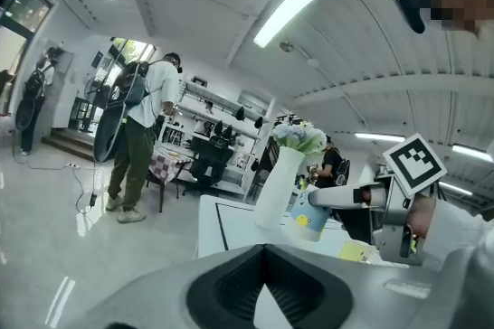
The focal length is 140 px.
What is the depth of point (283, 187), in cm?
37.3
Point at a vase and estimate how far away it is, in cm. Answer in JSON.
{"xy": [272, 202], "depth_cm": 37.3}
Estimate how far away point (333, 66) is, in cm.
176.9
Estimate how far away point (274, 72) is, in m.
2.589
